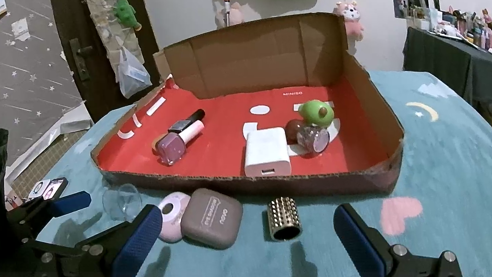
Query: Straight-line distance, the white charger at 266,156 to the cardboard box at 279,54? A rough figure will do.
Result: Looks like 23 centimetres.
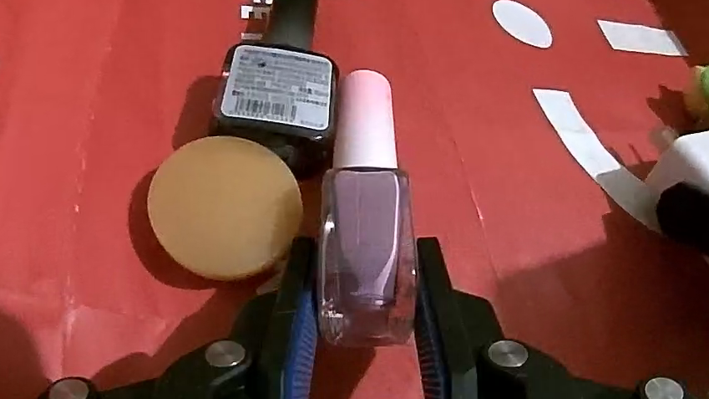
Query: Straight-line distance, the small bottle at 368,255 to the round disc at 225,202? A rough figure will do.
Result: Looks like 4 centimetres.
